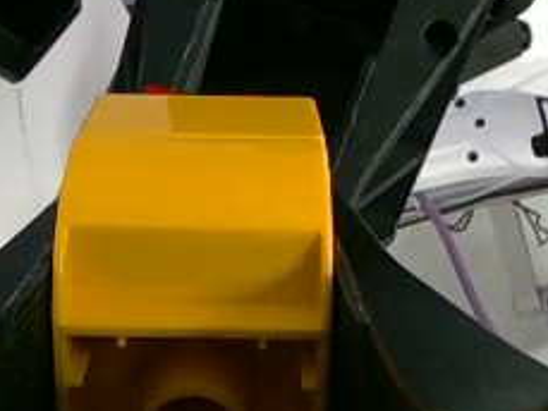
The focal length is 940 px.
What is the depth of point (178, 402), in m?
0.110
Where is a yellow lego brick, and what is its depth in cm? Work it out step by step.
Pixel: (192, 249)
Opposite edges: (56, 342), (326, 342)
Span in the image = 326 - 56 = 270 px
Physical span ≈ 3.0 cm
Distance = focal length × physical span / span in the image = 940 × 3.0 / 270 = 10.4 cm
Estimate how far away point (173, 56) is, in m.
0.200
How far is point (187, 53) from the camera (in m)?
0.200
